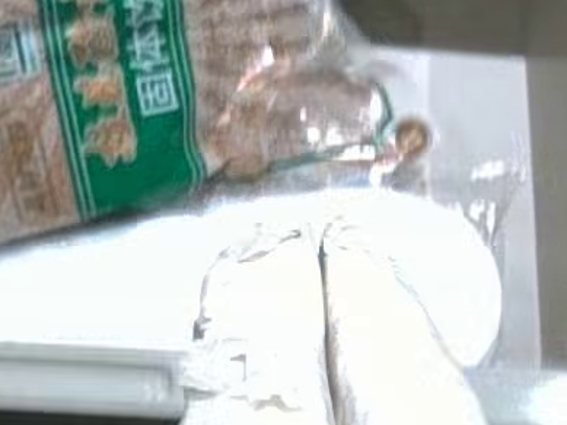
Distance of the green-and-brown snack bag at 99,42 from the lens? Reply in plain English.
I'd estimate 43.7 cm.
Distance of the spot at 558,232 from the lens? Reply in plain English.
I'd estimate 47.6 cm.
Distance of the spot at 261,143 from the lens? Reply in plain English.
I'd estimate 48.3 cm.
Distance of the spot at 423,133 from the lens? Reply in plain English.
I'd estimate 48.7 cm.
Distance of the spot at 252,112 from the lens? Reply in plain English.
I'd estimate 48.0 cm.
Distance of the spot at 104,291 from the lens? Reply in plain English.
I'd estimate 43.9 cm.
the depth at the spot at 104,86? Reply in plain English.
Approximately 44.1 cm.
